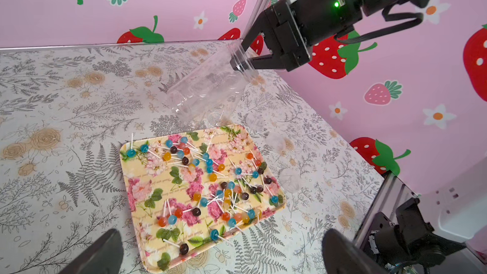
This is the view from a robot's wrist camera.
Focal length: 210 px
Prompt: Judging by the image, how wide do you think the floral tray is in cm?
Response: 29.2 centimeters

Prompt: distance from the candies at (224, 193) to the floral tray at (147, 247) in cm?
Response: 15.3 centimeters

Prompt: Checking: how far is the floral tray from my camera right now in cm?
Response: 30.6 centimeters

